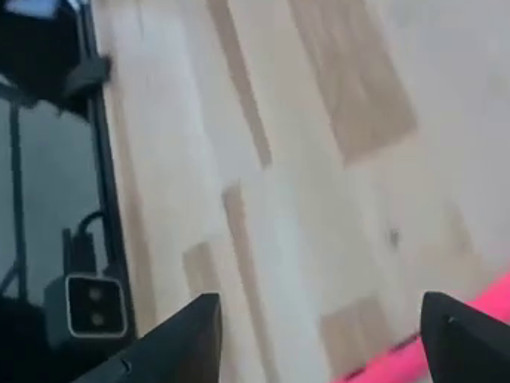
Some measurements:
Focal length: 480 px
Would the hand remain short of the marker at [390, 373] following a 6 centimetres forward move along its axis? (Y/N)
Y
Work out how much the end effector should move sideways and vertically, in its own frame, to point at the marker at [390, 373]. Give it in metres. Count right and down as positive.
[0.042, 0.087]
